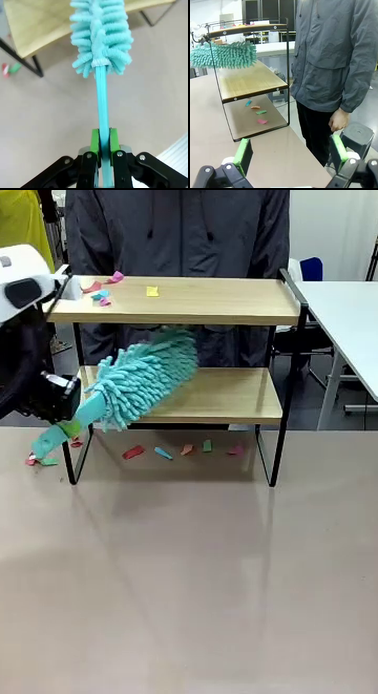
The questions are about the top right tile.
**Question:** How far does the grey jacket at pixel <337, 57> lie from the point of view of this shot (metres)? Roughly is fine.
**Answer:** 0.52 metres.

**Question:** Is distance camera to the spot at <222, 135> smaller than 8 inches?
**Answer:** Nope.

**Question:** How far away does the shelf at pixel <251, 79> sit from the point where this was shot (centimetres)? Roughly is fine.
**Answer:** 50 centimetres.

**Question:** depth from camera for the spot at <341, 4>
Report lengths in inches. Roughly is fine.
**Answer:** 17 inches.

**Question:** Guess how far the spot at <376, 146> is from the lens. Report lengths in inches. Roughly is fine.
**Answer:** 51 inches.

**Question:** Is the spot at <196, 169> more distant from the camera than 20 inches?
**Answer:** Nope.

